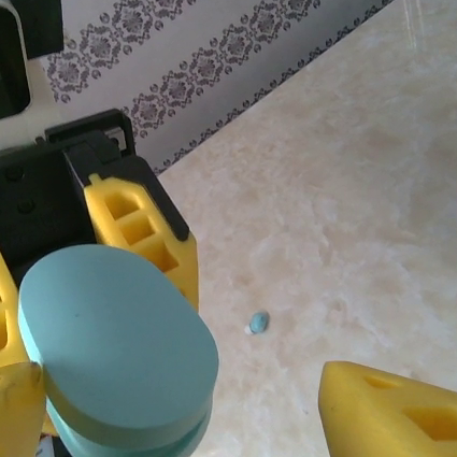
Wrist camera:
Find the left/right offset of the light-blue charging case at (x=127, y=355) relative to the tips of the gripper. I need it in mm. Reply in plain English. The lateral offset of the light-blue charging case at (x=127, y=355) from the gripper fingertips is 13 millimeters to the left.
